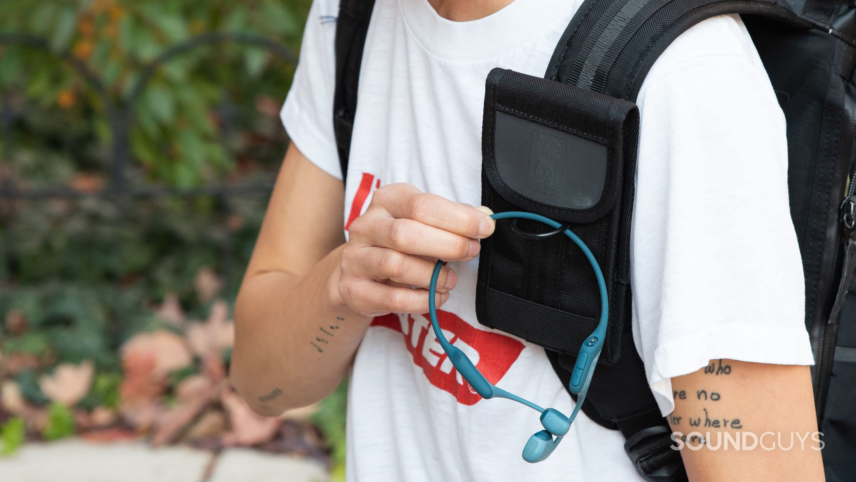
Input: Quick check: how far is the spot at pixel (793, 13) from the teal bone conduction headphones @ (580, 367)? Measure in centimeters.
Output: They're about 24.2 centimeters apart.
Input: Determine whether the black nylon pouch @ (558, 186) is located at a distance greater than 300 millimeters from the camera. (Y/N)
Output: Y
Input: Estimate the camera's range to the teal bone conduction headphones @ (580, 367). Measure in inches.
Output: Around 25.6 inches.
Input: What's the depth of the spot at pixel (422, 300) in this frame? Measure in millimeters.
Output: Close to 693 millimeters.
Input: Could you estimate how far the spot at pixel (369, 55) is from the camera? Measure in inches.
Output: Close to 32.0 inches.
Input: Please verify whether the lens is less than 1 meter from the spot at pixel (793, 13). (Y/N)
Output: Y
